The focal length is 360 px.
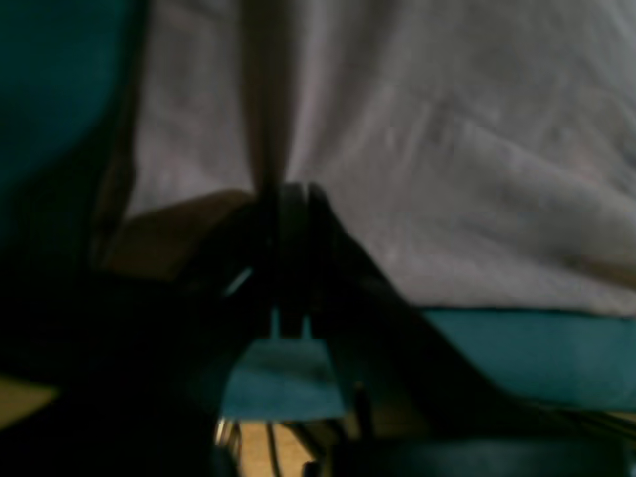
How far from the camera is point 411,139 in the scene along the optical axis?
0.484 feet

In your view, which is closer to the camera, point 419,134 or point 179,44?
point 179,44

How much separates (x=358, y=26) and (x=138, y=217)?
0.104 metres

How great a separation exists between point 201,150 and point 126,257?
0.040m

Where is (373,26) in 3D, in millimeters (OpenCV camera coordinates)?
(20, -80, 138)

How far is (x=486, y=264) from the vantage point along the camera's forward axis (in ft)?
0.561

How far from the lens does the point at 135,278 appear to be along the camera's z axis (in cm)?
10.1

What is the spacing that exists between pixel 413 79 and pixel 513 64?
0.058m

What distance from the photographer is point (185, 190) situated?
0.109 m

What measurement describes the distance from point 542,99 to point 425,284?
0.106 metres

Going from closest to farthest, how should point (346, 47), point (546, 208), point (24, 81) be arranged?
point (24, 81) → point (346, 47) → point (546, 208)

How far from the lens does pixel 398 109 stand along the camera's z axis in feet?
0.475

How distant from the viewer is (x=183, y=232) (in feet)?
0.351

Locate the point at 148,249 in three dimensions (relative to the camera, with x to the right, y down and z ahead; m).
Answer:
(-0.050, 0.003, 0.103)

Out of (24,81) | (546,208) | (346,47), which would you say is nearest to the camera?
(24,81)

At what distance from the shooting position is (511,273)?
0.178 metres

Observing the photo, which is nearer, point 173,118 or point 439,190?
point 173,118

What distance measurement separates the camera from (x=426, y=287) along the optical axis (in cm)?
16.0

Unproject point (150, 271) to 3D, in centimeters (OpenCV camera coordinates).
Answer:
(-5.0, 1.0, 10.3)

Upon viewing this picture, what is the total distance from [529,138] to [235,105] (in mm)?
138

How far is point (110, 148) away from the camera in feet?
0.327

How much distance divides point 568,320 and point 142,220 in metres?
0.209
